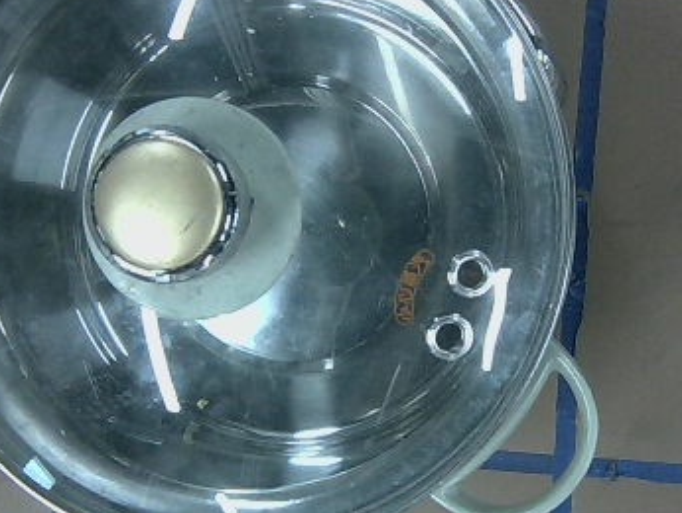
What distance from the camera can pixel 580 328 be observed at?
437 millimetres

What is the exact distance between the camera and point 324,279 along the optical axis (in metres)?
0.41

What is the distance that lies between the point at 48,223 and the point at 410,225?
0.15m

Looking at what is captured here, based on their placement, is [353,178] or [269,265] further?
[353,178]

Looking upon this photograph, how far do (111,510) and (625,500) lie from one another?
0.24m

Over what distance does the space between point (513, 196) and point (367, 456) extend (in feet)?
0.36

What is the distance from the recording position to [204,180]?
265 mm

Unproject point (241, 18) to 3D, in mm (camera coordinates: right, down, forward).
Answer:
(-40, -98, 390)

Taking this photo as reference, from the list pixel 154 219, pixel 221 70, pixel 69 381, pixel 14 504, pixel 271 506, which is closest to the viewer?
pixel 154 219

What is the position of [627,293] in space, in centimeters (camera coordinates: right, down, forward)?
(14.0, 1.8, 43.2)

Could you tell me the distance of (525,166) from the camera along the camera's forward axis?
31.7cm

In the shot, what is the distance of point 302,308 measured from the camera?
1.356 feet

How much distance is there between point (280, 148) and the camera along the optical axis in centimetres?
29.8

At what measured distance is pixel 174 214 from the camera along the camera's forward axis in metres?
0.27

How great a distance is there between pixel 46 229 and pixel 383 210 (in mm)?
141

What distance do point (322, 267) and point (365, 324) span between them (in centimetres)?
3.2

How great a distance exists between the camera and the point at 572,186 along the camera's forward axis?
30.9 cm

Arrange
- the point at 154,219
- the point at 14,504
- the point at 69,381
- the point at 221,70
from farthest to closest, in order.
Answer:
the point at 14,504
the point at 221,70
the point at 69,381
the point at 154,219

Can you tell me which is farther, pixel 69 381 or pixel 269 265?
pixel 69 381

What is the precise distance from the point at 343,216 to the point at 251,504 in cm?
14.1

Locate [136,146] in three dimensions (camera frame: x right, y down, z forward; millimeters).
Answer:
(-57, -31, 267)

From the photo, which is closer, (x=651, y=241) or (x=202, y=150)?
(x=202, y=150)

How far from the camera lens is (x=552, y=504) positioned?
31.2 cm
